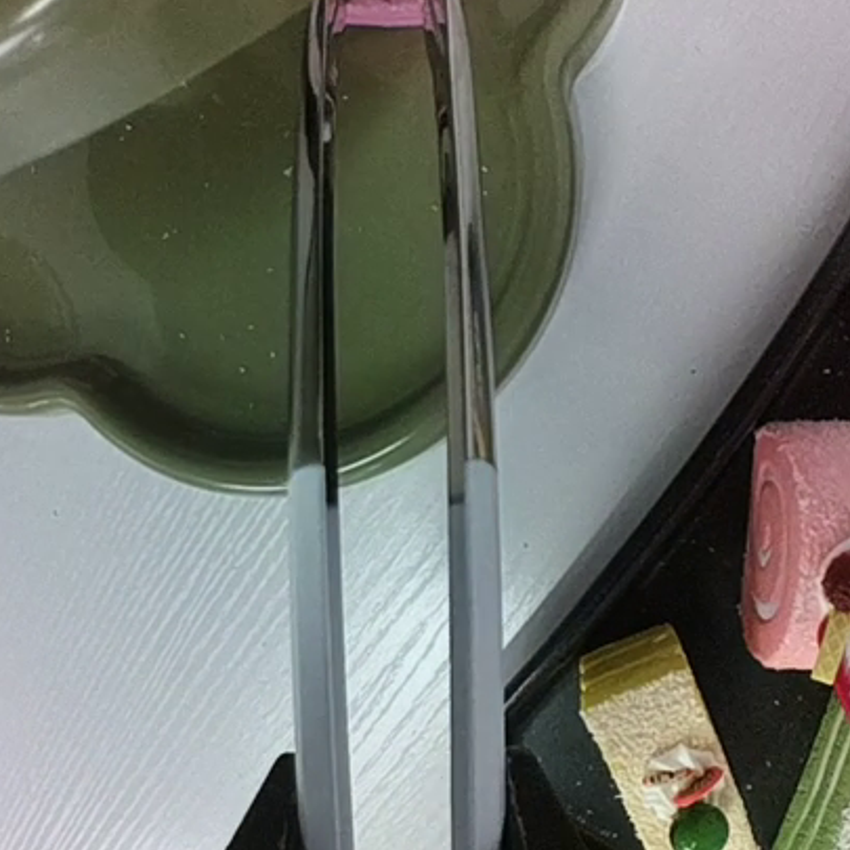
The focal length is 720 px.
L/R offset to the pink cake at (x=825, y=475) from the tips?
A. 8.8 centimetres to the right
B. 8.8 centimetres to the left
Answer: A. 8.8 centimetres to the right
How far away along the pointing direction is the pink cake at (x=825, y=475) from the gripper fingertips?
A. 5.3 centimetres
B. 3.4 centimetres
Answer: A. 5.3 centimetres
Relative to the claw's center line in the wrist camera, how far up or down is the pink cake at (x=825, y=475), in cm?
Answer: 1.8 centimetres up
